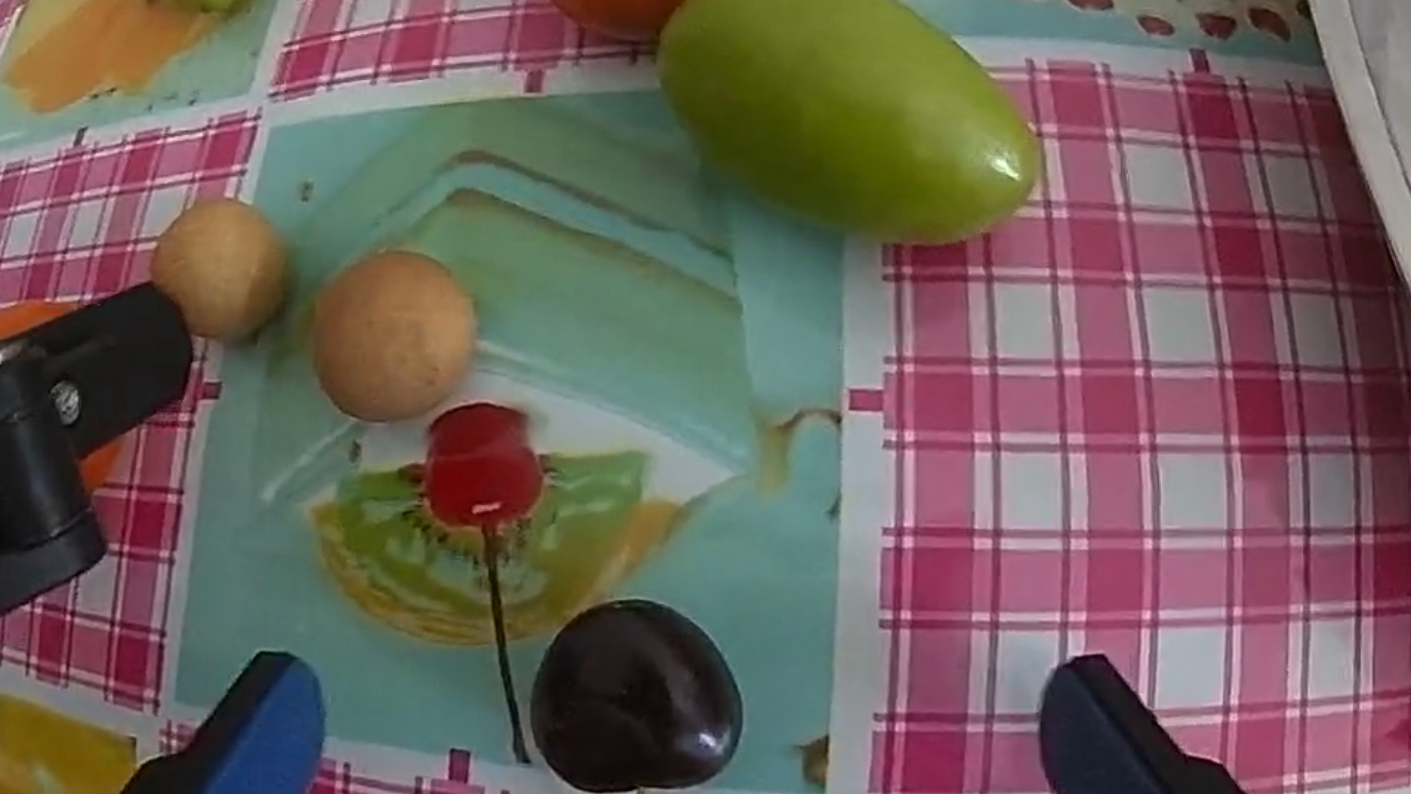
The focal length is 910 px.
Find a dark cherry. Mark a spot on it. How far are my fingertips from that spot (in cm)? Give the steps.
Where the fingertips would meet: at (681, 659), depth: about 12.9 cm
Dark cherry: at (632, 698), depth: about 10.9 cm
Forward = object depth - fingertip depth = 10.9 - 12.9 = -2.0 cm
Right of the fingertips: about -0.6 cm
Down from the fingertips: about 0.0 cm
Total distance = sqrt(forward^2 + right^2 + down^2) = sqrt((-2.0)^2 + (-0.6)^2 + 0.0^2) = 2.1 cm
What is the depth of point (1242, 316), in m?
0.125
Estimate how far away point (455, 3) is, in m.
0.166
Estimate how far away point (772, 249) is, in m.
0.142
